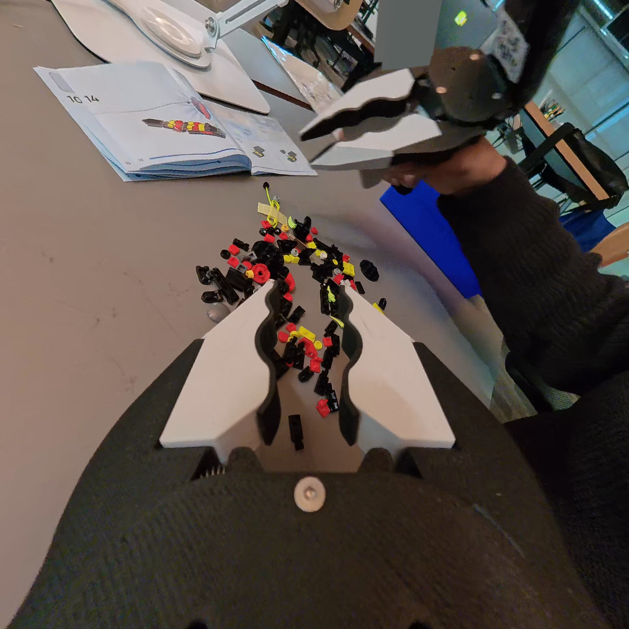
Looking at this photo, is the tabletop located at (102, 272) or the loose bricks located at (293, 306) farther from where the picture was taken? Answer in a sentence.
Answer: Ranking the tabletop located at (102, 272) and the loose bricks located at (293, 306) by depth, the farther comes out as the loose bricks.
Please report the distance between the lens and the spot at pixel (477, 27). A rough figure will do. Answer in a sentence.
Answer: The estimated depth of the spot at pixel (477, 27) from the camera is 366 centimeters.
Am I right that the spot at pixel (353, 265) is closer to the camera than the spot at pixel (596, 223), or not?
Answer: Yes
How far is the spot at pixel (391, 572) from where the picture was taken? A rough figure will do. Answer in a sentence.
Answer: The image puts the spot at pixel (391, 572) at a depth of 4 centimeters.
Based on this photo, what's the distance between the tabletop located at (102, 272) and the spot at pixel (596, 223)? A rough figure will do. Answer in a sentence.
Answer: Measured point to point, the tabletop located at (102, 272) and the spot at pixel (596, 223) are 226 centimeters apart.
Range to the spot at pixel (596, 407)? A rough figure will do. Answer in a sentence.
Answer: The spot at pixel (596, 407) is at a depth of 25 centimeters.
